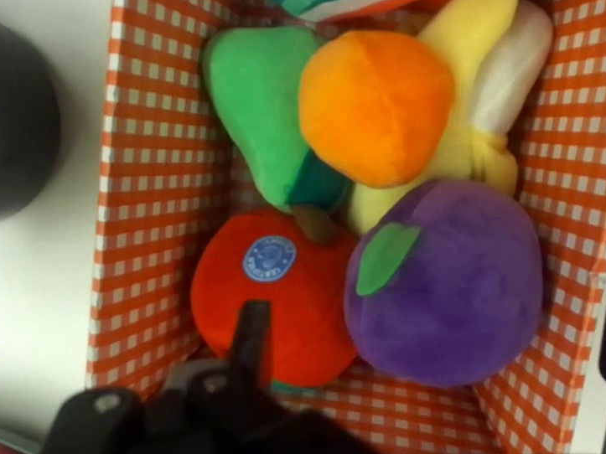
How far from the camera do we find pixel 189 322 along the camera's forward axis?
0.298 metres

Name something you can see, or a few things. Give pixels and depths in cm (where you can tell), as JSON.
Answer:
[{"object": "purple plushie", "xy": [452, 291], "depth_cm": 19.1}, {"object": "red plushie", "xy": [278, 303]}]

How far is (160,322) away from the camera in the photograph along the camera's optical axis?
0.890 ft

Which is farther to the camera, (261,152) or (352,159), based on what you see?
(261,152)

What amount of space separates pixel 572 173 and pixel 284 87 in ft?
0.369

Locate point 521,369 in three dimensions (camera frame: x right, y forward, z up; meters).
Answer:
(0.090, 0.249, -0.059)

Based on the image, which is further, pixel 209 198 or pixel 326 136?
pixel 209 198

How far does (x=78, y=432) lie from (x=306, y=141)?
0.477ft

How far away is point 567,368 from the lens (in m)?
0.219

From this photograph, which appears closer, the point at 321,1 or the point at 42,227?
the point at 321,1

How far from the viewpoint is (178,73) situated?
0.247 metres

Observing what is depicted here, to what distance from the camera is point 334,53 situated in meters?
0.208

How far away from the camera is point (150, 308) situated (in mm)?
261

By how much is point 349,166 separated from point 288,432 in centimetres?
13.4

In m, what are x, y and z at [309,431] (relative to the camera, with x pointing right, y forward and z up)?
(0.001, 0.093, -0.031)

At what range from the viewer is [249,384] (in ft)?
0.378

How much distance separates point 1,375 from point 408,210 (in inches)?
10.47

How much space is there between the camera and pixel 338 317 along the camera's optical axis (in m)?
0.245
